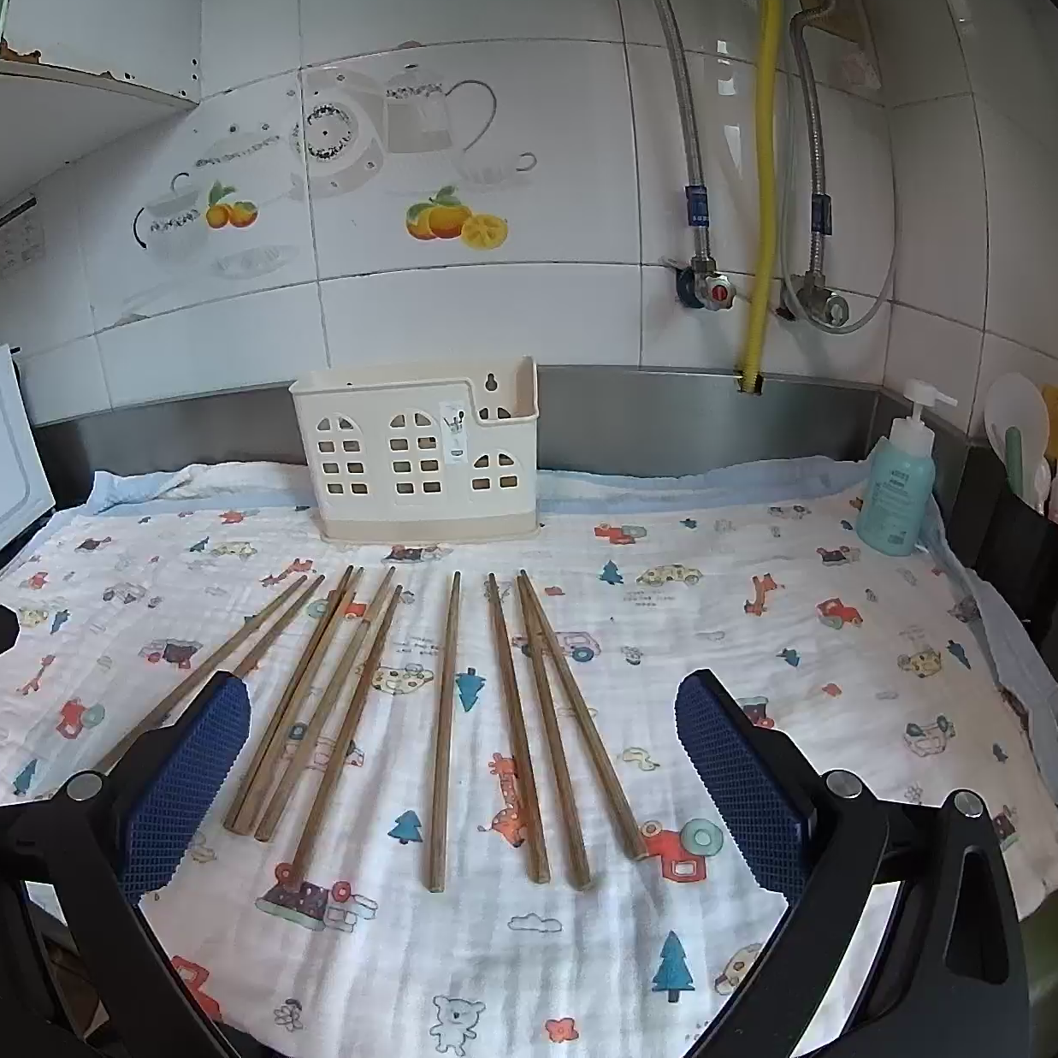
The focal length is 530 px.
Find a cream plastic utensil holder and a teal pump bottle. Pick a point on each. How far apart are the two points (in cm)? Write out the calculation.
Cream plastic utensil holder: pixel (418, 453), depth ≈ 40.8 cm
Teal pump bottle: pixel (903, 465), depth ≈ 34.0 cm
Difference across the image ≈ 42.5 cm
Depth difference = 40.8 - 34.0 = 6.8 cm
Straight-line distance = √(difference across the image² + depth difference²) = √(42.5² + 6.8²) = 43.0 cm
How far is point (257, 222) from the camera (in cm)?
46.4
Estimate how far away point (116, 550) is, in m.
0.475
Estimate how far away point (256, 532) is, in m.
0.487
